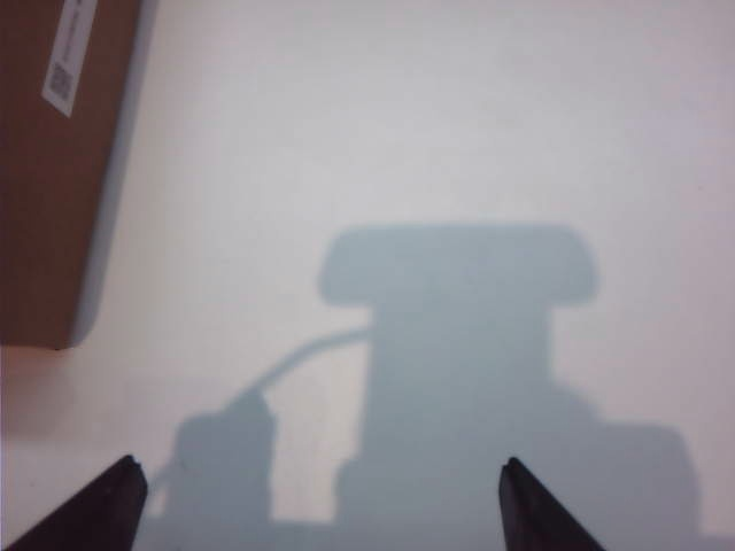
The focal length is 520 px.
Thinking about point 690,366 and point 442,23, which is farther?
point 442,23

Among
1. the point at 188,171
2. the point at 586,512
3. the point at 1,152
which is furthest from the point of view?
the point at 188,171

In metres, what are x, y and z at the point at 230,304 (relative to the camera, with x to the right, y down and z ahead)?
(-0.047, 0.010, 0.169)

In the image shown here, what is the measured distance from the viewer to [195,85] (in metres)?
0.18

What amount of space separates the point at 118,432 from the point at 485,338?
0.388 feet

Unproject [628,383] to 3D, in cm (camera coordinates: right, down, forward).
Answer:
(7.7, 3.3, 15.8)

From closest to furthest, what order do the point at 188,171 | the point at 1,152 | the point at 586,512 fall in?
the point at 1,152 → the point at 586,512 → the point at 188,171

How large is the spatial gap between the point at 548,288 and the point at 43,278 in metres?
0.15

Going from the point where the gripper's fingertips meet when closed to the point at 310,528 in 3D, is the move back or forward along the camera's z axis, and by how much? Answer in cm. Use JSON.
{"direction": "forward", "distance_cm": 6.0}

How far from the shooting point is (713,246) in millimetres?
163

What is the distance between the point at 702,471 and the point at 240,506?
0.14 metres

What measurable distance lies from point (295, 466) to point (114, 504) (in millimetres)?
80

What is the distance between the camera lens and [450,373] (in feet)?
0.53

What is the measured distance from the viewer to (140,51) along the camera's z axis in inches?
7.35

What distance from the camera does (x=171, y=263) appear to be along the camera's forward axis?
0.17 metres

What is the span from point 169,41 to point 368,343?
0.421 feet

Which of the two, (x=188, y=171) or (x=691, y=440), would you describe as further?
(x=188, y=171)

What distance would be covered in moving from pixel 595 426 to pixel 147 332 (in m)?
0.14

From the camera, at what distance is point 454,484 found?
15.6 cm

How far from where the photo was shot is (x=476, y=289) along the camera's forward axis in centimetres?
16.5

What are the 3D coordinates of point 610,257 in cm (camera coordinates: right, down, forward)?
(7.4, -0.5, 16.5)

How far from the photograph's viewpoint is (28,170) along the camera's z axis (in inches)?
5.57

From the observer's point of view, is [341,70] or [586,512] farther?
[341,70]

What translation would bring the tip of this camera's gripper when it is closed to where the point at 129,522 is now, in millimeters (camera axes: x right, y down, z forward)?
(-33, 6, -5)

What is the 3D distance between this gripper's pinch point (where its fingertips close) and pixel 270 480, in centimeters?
7.2

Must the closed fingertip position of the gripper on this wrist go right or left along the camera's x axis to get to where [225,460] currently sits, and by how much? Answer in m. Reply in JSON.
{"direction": "left", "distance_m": 0.037}

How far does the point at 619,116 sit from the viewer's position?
172 mm
